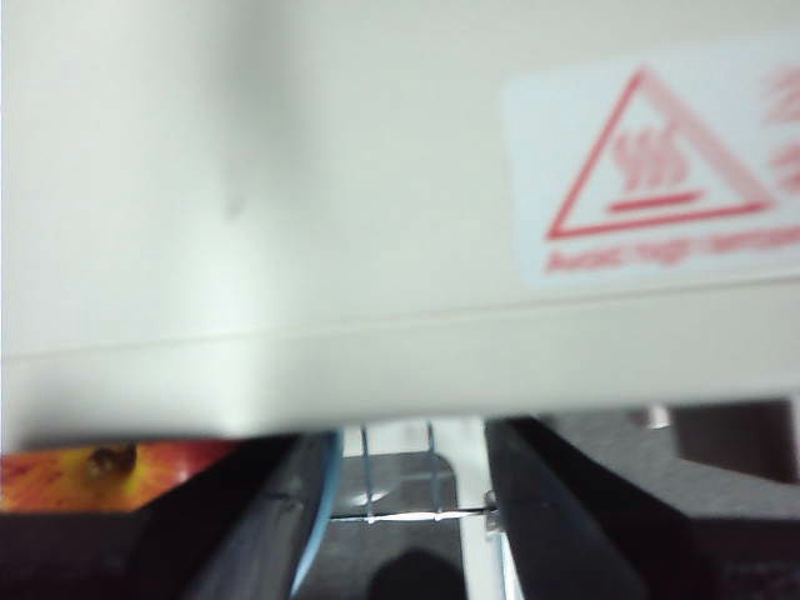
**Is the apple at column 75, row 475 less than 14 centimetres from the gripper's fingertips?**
Yes

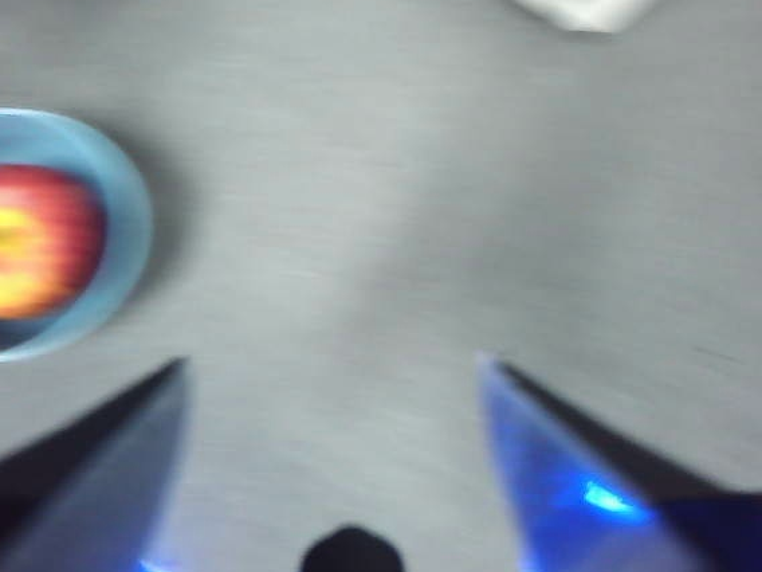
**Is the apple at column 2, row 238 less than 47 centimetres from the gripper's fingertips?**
Yes

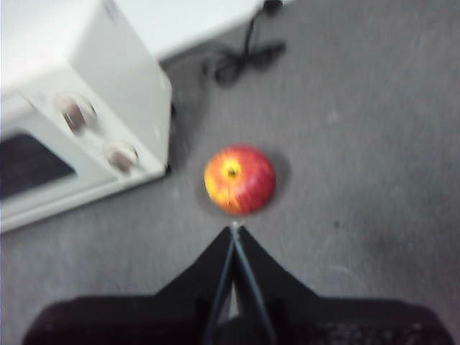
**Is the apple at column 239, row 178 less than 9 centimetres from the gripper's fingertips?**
No

